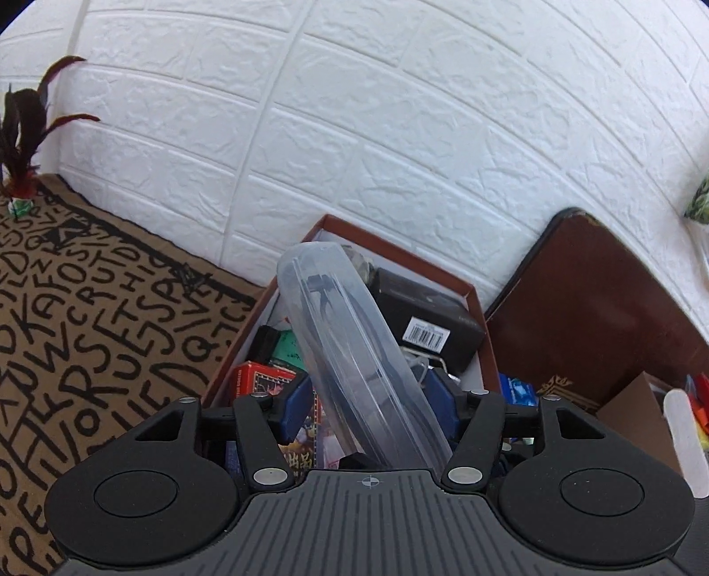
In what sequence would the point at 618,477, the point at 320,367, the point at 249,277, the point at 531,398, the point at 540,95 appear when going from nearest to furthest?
1. the point at 618,477
2. the point at 320,367
3. the point at 540,95
4. the point at 531,398
5. the point at 249,277

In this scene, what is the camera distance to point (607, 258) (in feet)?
1.03

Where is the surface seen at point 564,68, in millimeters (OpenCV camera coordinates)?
(192, -226, 219)

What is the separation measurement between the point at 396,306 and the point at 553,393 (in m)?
0.35

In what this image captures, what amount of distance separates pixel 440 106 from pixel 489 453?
0.959 ft

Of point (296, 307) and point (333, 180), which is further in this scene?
point (333, 180)

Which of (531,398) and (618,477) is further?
(531,398)

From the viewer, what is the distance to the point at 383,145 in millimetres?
289

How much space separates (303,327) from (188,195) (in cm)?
28.3

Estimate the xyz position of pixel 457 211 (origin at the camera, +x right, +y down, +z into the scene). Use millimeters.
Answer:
(92, -91, 322)

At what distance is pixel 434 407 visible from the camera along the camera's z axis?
0.13m

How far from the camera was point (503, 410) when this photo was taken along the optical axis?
0.293 ft

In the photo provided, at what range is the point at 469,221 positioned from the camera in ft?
1.07

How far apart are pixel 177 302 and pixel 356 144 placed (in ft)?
0.76

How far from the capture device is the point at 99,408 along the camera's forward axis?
17.9 centimetres

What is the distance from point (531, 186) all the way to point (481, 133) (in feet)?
0.25

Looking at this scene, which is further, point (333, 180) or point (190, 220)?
point (190, 220)

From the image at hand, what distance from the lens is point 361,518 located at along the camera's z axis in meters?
0.05

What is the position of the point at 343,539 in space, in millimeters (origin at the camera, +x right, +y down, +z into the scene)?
(-4, 39, 44)

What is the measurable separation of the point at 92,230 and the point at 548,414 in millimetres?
449

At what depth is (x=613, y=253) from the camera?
0.31 meters

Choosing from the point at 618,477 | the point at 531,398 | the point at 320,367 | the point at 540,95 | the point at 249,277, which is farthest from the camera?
the point at 249,277

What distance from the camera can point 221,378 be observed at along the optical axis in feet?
0.50
